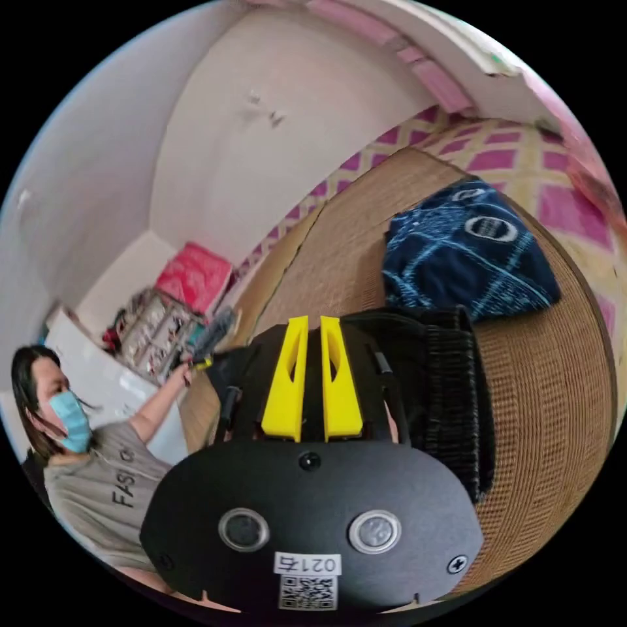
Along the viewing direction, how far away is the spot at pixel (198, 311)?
About 135.6 inches
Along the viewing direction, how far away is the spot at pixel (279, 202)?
About 96.8 inches
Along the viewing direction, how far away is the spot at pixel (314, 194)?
About 88.7 inches
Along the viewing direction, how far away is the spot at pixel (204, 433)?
About 26.6 inches
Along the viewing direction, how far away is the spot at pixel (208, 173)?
About 82.7 inches
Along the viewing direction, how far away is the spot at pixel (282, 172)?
About 81.0 inches
